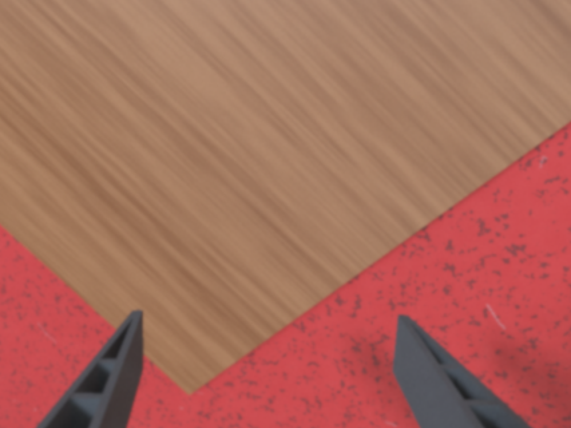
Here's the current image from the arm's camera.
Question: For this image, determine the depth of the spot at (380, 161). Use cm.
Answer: 21.1

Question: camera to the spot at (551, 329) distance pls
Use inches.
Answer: 9.0

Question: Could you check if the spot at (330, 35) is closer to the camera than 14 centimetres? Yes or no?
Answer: no

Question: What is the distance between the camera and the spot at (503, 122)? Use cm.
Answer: 19.5

